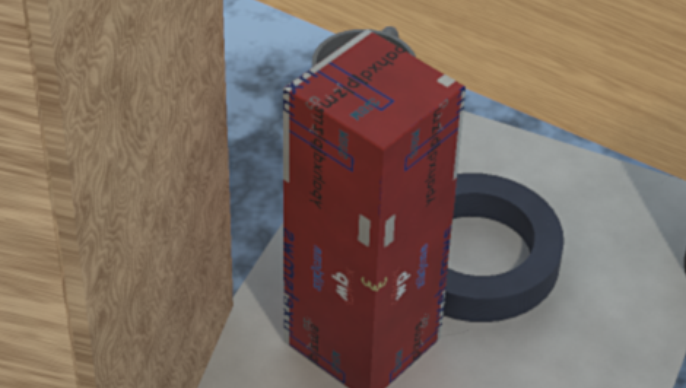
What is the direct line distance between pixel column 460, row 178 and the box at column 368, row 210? 23.3 centimeters
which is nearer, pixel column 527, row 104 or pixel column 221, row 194 pixel column 221, row 194
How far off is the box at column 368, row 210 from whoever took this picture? 91.2 centimeters
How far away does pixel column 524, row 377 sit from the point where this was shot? 104.5 centimeters
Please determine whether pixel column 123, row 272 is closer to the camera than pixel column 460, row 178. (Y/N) Y
